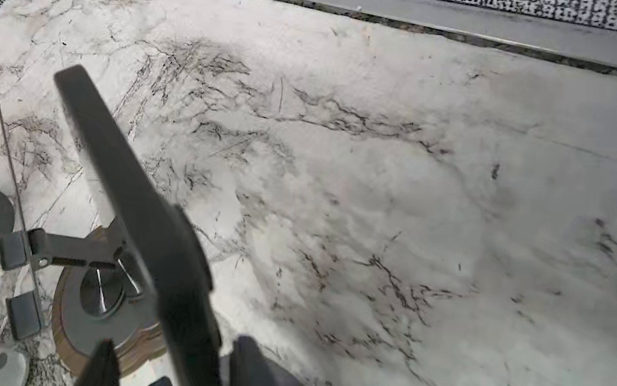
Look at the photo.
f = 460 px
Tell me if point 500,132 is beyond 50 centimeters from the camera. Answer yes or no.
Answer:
no
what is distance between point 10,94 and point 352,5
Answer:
approximately 35.1 centimeters
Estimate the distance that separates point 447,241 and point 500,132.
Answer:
approximately 6.2 centimeters
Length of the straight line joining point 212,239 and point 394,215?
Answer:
approximately 10.4 centimeters
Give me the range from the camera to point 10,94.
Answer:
approximately 41.6 centimeters
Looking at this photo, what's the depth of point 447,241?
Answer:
approximately 25.6 centimeters
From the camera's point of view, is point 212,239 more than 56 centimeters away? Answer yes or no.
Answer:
no
